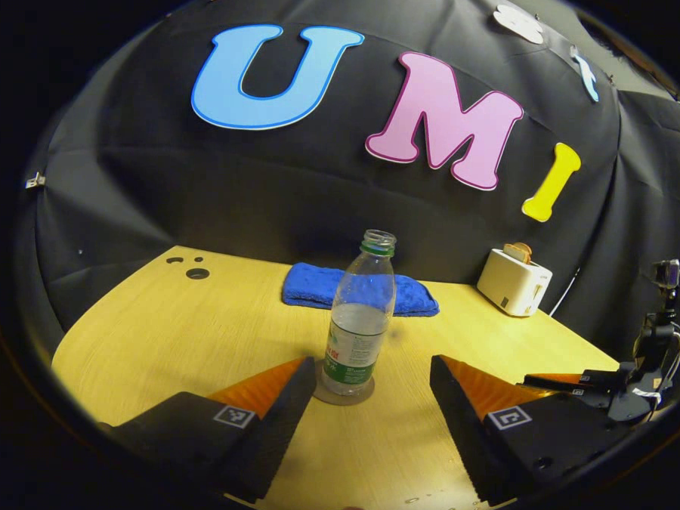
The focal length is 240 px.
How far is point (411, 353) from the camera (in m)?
0.347
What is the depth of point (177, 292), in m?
0.316
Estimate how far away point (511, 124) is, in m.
0.457
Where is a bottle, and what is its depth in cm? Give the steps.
Pixel: (363, 304)
Edge pixels: (332, 304), (389, 321)
Span in the image = sqrt((389 - 332)^2 + (321 - 304)^2) = 59 px
Physical span: about 5.5 cm
Distance = focal length * physical span / span in the image = 240 * 5.5 / 59 = 22.4 cm
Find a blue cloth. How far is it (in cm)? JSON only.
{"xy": [310, 285], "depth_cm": 45.1}
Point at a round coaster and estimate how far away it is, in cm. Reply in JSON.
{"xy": [326, 396], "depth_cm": 22.8}
